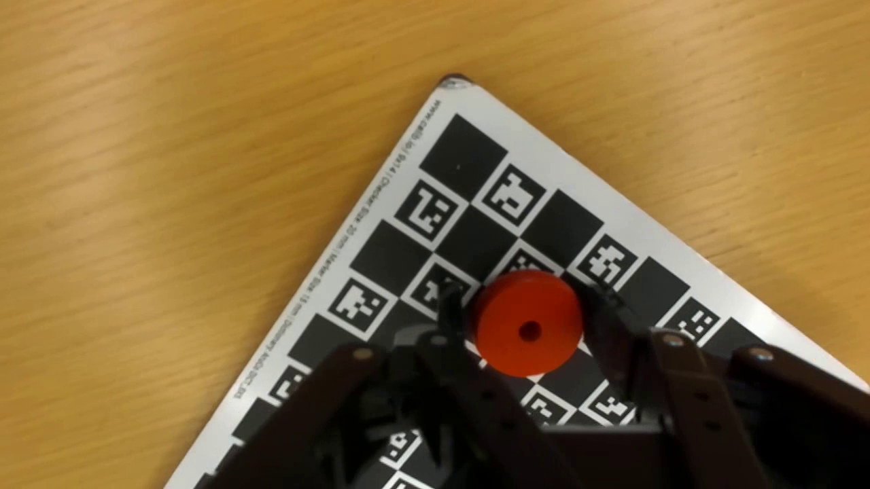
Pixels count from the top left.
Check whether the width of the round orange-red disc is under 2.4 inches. Yes.
